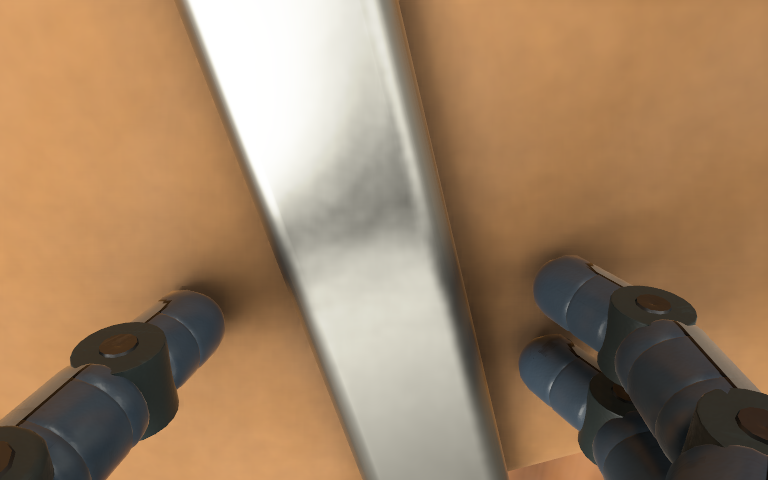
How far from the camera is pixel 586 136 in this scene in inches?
4.10

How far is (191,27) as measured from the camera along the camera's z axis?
0.086m

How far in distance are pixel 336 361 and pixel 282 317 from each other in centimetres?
1.8

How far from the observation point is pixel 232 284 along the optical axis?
0.119 m

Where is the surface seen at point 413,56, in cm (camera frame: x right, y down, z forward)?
(0.5, -3.3, 9.8)

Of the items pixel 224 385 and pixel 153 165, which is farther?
pixel 224 385

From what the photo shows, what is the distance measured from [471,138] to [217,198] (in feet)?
0.170

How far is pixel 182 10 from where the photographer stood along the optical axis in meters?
0.086

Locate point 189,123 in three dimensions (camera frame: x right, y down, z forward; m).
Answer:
(-0.037, -0.022, 0.104)

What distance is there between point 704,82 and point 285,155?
0.077 m

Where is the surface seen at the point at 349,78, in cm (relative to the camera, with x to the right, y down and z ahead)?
(-0.6, -2.6, 8.8)

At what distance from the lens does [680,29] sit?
0.096 m

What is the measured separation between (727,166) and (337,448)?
0.109 m

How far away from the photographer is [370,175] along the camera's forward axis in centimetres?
9.5

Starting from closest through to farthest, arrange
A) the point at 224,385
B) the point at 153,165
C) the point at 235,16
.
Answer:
the point at 235,16, the point at 153,165, the point at 224,385

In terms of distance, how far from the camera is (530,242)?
0.374 feet

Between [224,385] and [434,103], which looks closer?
[434,103]

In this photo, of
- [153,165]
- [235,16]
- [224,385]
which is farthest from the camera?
[224,385]

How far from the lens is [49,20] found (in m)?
0.096

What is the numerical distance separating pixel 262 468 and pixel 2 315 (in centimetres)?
7.2

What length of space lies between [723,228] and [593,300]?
3.8 centimetres

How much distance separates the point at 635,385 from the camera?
0.274 feet
